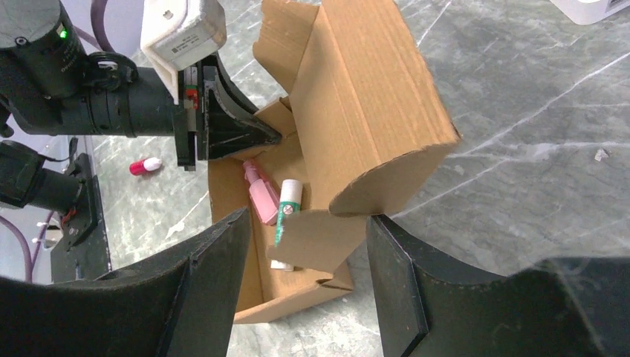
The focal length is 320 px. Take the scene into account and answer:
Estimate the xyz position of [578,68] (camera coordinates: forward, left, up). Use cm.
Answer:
(23.4, -18.9, 8.0)

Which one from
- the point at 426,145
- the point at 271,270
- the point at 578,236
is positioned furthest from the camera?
the point at 271,270

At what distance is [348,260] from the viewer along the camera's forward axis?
267mm

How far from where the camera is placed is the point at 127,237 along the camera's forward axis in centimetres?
44.5

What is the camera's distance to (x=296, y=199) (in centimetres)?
29.5

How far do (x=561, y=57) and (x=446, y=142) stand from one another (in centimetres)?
21.2

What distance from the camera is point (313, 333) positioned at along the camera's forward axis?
0.260 m

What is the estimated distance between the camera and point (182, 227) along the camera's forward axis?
1.289ft

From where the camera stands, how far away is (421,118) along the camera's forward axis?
0.372 feet

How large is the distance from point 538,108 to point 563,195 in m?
0.068

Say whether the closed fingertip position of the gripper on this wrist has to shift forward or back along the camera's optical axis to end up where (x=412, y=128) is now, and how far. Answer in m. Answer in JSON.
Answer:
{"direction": "back", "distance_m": 0.035}

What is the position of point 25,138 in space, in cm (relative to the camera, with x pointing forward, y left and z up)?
(58.2, 53.9, 7.0)

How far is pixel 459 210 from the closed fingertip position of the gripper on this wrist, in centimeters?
14.1

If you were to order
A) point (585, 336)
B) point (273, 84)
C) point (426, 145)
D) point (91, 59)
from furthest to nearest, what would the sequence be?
1. point (273, 84)
2. point (91, 59)
3. point (426, 145)
4. point (585, 336)

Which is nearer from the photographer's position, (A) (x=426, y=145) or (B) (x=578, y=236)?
(A) (x=426, y=145)

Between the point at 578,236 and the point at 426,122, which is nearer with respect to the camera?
the point at 426,122

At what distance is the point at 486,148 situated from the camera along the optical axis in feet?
0.805

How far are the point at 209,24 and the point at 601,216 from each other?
0.265 meters

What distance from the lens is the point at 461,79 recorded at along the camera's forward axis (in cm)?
27.8

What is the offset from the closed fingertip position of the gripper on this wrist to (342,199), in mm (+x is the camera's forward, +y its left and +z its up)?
(-19, -14, 10)

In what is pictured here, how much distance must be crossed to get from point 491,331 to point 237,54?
49.7 cm

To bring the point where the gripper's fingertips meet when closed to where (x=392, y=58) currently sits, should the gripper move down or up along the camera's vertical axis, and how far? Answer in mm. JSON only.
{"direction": "up", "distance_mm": 68}

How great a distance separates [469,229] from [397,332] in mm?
162

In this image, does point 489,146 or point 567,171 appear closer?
point 567,171

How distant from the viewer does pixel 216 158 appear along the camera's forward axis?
0.310 meters

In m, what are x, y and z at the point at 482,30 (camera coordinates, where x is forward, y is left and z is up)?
(0.285, -0.144, 0.131)
